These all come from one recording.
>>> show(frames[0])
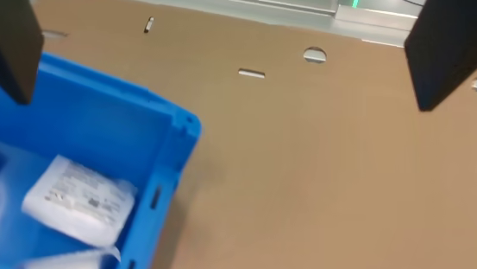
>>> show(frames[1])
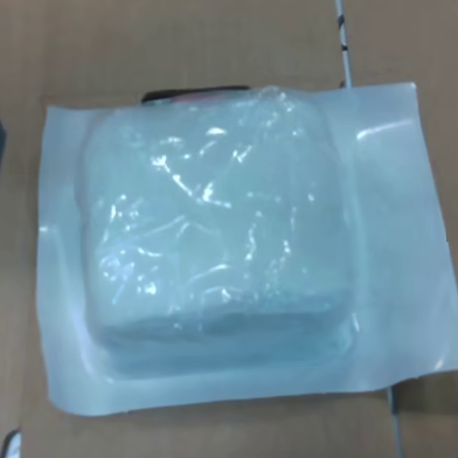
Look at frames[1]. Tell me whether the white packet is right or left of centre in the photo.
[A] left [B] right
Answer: [B]
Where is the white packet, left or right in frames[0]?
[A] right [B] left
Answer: [B]
